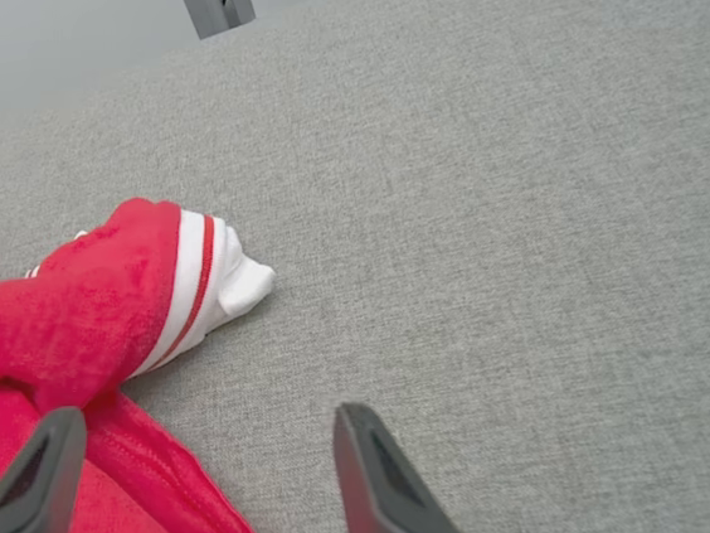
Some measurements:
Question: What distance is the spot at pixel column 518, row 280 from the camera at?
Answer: ~21.5 centimeters

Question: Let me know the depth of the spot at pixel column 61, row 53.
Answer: ~67.9 centimeters

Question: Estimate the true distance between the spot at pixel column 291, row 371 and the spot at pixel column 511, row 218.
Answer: ~9.1 centimeters

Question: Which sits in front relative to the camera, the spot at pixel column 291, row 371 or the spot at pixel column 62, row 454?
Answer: The spot at pixel column 62, row 454

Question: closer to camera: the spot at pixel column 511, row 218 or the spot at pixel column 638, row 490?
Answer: The spot at pixel column 638, row 490

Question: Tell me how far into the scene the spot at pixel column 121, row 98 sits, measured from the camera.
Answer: ~38.1 centimeters

